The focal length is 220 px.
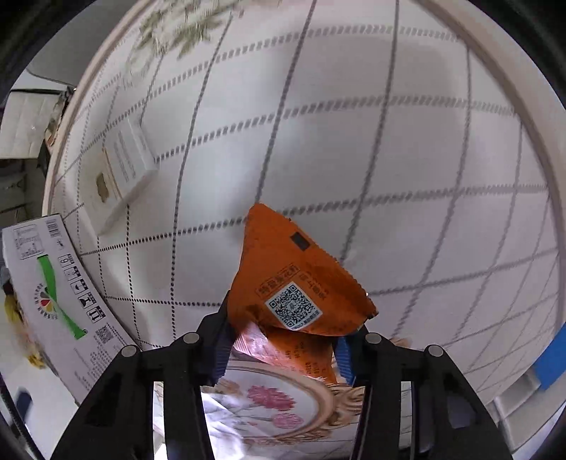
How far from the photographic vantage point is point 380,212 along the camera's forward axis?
11.0 centimetres

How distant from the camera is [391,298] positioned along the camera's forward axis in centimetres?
12.1

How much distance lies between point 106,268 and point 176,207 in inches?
5.20

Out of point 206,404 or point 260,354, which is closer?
point 260,354

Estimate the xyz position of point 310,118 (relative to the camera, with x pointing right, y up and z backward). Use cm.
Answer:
(1.6, 6.5, -10.4)

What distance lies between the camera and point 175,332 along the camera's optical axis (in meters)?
0.17

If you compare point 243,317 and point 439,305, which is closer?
point 243,317

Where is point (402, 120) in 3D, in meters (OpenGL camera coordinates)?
(0.067, 0.065, -0.093)

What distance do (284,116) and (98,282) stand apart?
25.7cm

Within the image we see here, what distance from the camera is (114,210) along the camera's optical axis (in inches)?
5.99

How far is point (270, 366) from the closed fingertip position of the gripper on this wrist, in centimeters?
7.4

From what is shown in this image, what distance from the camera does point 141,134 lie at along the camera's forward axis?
5.03 inches

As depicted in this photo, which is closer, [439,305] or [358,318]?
[358,318]

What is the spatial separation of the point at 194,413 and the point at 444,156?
16.0cm

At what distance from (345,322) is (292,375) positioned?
0.383 feet

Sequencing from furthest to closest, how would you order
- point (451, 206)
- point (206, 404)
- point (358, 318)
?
1. point (206, 404)
2. point (451, 206)
3. point (358, 318)

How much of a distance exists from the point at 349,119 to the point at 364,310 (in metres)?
0.10

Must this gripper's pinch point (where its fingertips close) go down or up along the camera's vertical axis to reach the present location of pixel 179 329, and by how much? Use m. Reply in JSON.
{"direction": "down", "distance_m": 0.045}

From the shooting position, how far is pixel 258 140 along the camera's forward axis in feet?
0.37

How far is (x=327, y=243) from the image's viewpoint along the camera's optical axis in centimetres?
12.1

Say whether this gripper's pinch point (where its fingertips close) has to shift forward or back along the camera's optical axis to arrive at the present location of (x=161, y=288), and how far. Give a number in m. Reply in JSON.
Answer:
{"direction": "forward", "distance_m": 0.032}

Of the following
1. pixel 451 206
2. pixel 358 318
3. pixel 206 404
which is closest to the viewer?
pixel 358 318

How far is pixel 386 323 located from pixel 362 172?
0.10 m

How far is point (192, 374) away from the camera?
60 mm

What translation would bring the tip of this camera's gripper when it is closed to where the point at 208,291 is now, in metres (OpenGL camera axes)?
(-0.053, -0.001, -0.020)

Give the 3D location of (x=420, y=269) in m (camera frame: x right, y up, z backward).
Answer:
(0.085, -0.018, -0.113)

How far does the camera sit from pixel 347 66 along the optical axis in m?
0.09
